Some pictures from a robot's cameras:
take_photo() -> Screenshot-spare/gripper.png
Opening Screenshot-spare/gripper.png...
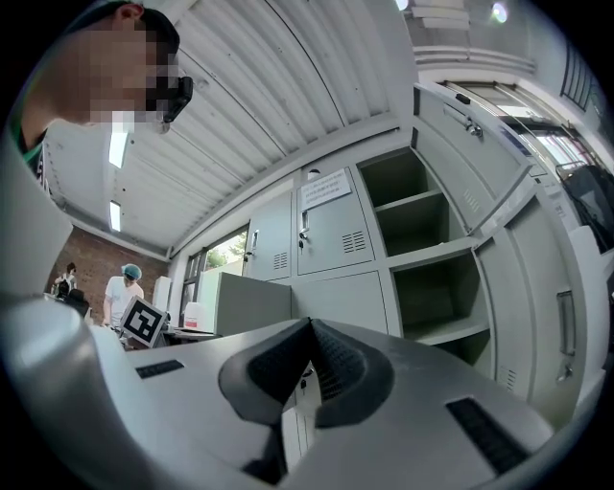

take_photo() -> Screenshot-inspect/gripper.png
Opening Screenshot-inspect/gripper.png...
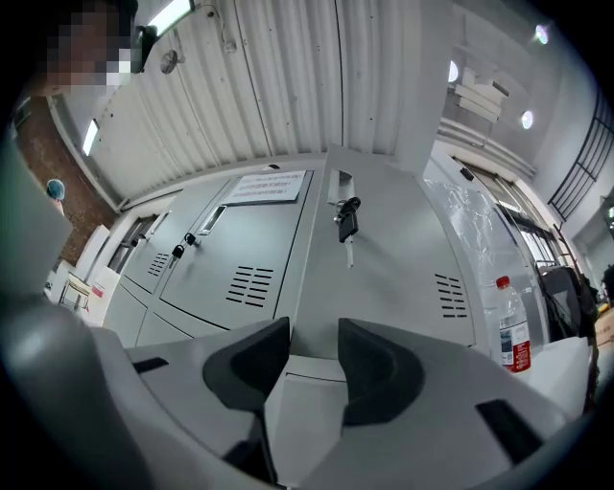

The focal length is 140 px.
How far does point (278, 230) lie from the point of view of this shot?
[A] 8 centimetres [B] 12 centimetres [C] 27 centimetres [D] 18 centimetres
C
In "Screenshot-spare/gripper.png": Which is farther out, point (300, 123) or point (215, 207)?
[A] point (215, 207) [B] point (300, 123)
A
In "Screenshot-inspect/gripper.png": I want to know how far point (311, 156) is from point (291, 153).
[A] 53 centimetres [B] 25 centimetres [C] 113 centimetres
B
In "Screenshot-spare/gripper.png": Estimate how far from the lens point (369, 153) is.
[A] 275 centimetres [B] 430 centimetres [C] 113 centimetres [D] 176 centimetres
C
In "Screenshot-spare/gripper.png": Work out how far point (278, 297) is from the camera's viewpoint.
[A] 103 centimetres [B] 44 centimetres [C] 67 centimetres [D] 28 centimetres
B
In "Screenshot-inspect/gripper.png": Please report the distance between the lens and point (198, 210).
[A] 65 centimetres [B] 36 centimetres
B
